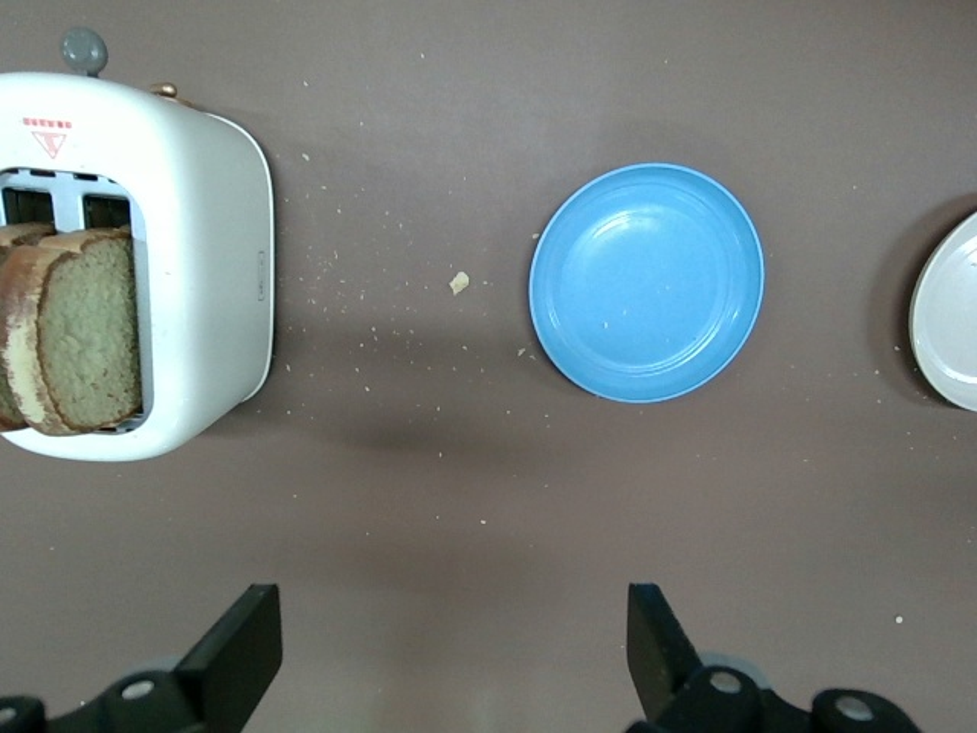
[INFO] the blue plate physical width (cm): 20
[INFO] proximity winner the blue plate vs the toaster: toaster
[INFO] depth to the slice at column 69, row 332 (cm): 30
